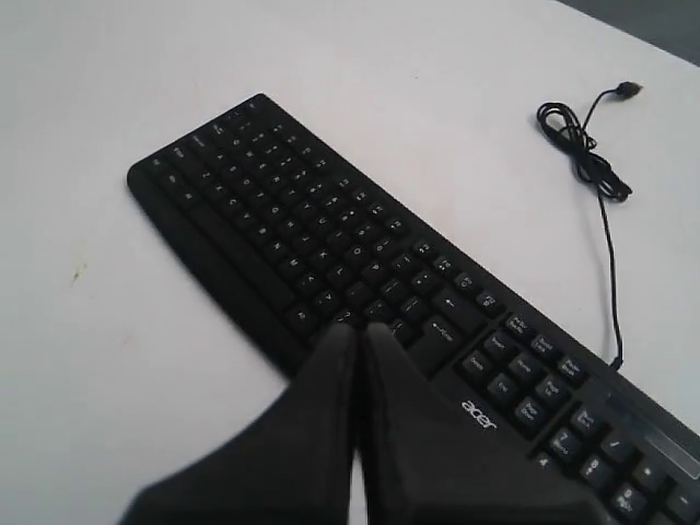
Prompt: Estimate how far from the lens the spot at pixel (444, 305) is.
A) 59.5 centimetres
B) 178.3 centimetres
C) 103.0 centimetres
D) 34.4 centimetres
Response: D

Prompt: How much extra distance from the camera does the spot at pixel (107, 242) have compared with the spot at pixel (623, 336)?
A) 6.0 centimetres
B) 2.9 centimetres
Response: A

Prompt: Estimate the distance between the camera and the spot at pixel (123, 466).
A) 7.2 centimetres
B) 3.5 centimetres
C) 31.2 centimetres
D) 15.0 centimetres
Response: C

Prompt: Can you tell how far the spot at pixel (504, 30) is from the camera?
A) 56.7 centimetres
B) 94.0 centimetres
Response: A

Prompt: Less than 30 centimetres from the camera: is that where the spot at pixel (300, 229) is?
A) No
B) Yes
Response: A

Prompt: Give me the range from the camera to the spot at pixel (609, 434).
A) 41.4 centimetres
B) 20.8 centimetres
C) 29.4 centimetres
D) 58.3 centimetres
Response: C

